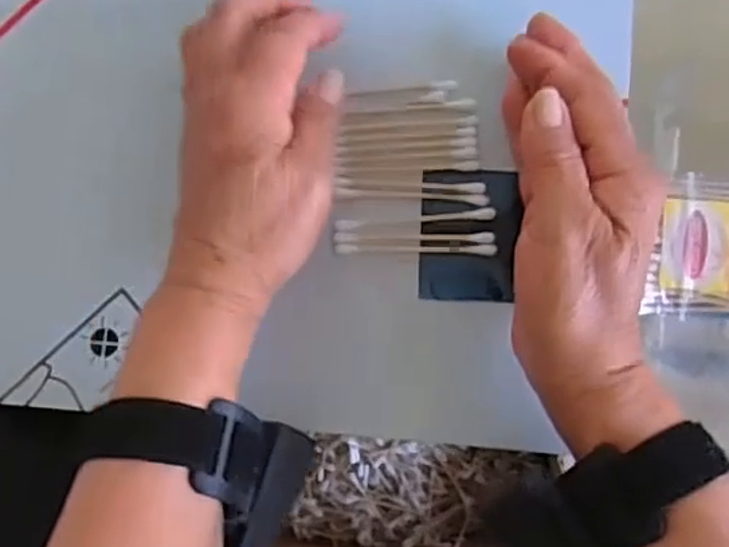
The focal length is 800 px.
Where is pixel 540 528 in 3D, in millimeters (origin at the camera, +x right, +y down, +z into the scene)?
(68, 99, 309)

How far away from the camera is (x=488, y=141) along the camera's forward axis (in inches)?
14.38

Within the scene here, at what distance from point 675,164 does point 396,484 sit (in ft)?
1.470

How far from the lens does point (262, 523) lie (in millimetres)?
328

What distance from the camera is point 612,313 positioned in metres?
0.287

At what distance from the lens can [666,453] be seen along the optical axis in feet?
0.903

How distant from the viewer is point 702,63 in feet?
1.171

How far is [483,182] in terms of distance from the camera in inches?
14.29

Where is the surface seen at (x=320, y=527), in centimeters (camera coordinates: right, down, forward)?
(-4.0, 23.5, 73.8)

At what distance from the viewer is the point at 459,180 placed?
36.6 cm

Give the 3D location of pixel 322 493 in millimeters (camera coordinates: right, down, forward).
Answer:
(-38, 202, 733)

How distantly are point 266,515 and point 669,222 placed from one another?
8.30 inches

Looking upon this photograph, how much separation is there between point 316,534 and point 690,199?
1.694 ft

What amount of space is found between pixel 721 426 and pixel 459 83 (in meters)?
0.192

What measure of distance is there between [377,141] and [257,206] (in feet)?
0.294

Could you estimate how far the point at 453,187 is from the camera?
0.365 m

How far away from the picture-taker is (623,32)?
0.362 m
